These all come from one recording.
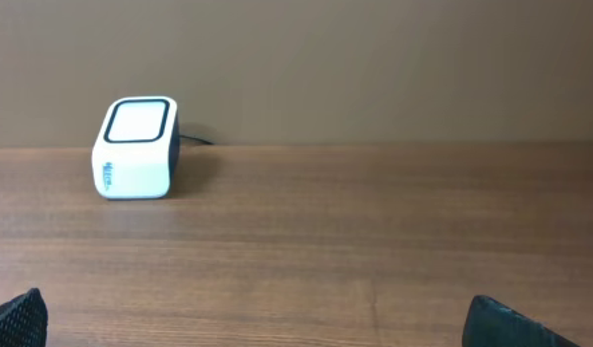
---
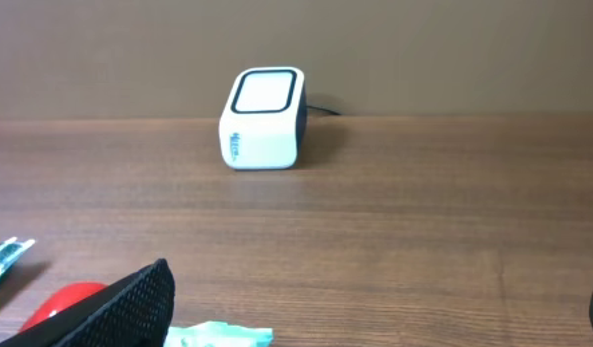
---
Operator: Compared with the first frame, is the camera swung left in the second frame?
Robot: yes
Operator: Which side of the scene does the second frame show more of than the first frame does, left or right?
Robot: left
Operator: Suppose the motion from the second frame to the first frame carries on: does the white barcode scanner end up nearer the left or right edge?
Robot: left
